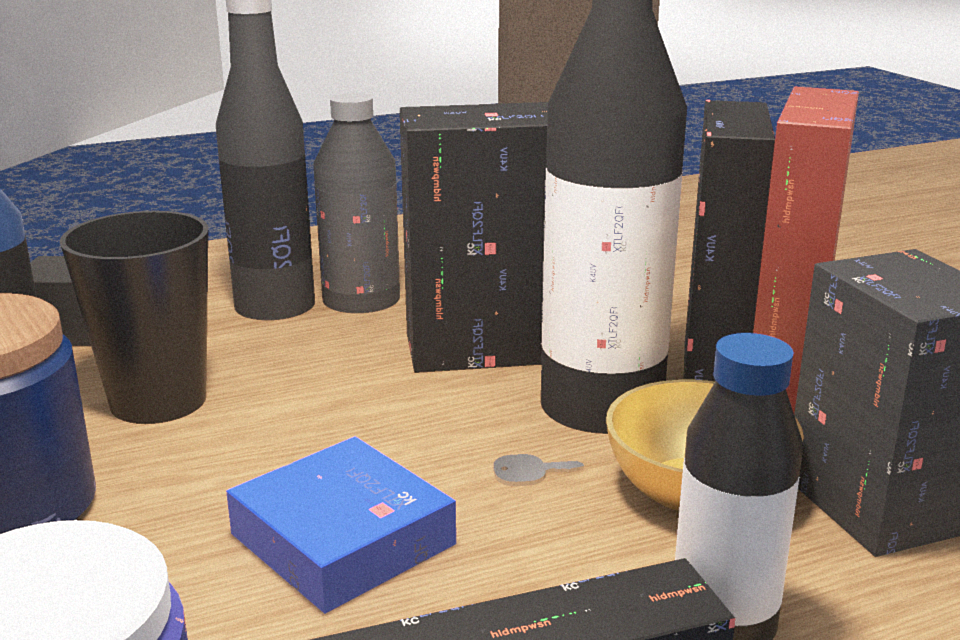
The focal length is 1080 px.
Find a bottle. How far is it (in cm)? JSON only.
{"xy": [743, 482], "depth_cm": 43.1}
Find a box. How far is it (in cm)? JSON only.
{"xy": [727, 228], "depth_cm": 61.7}
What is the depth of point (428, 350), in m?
0.701
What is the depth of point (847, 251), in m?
0.911
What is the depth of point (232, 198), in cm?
75.2
